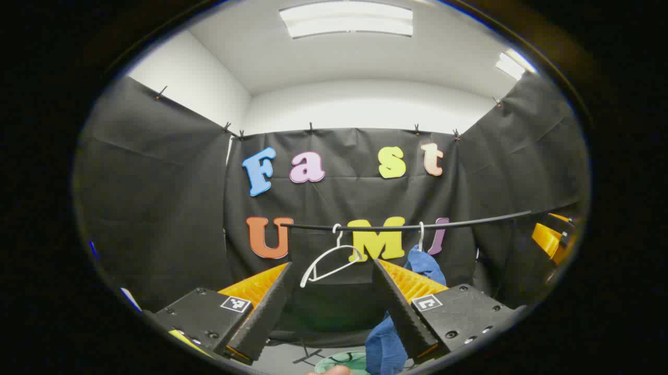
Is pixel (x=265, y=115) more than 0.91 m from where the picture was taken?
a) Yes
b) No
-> a)
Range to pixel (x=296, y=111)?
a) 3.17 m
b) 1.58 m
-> b)
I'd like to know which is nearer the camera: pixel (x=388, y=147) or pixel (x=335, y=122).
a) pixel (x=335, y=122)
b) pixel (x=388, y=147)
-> b)
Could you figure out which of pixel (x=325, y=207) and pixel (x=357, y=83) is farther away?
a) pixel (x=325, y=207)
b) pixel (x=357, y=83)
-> b)
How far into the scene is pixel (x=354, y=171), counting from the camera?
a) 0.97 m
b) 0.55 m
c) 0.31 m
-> a)
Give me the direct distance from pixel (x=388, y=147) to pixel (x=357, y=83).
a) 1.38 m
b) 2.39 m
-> a)
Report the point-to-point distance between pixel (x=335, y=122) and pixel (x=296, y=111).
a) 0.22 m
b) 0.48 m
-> b)
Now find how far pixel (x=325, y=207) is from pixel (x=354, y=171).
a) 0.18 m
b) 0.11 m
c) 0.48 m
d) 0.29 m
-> d)
